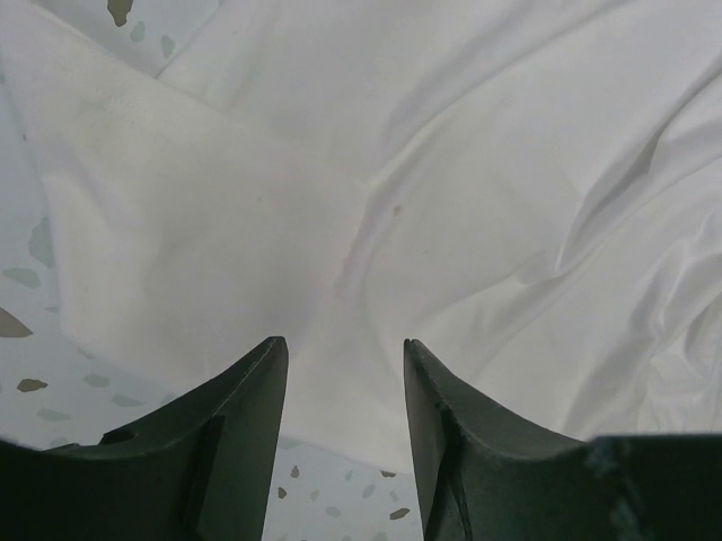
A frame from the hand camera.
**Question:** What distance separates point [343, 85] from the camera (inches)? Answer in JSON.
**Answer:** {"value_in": 8.1}

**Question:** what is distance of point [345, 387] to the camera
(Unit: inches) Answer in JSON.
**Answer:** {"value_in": 10.1}

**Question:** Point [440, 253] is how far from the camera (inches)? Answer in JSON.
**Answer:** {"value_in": 9.6}

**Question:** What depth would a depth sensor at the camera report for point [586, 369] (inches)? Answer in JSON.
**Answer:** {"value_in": 11.6}

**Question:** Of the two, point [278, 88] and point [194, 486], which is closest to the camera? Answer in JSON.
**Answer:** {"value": "point [194, 486]"}

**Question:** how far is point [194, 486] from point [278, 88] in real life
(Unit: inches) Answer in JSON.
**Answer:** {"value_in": 7.0}

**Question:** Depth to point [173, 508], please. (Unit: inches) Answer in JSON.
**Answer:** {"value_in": 2.3}

